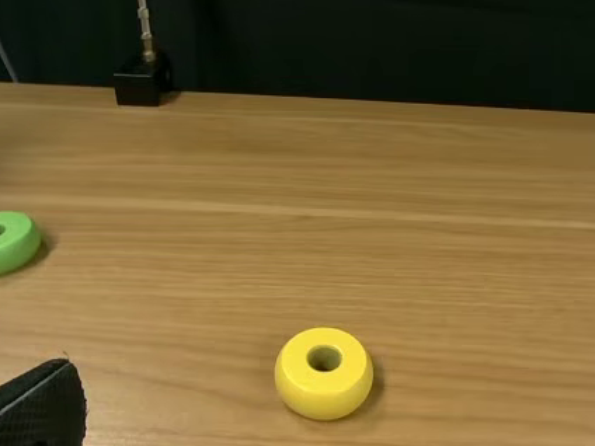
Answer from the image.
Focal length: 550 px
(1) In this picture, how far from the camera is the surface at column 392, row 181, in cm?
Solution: Roughly 46.0 cm
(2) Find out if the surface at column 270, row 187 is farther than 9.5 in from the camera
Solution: Yes
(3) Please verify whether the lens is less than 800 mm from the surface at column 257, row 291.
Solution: Yes
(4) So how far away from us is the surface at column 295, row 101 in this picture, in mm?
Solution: Roughly 600 mm
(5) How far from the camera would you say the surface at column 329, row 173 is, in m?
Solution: Roughly 0.471 m
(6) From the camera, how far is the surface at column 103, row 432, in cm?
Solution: Roughly 26.8 cm
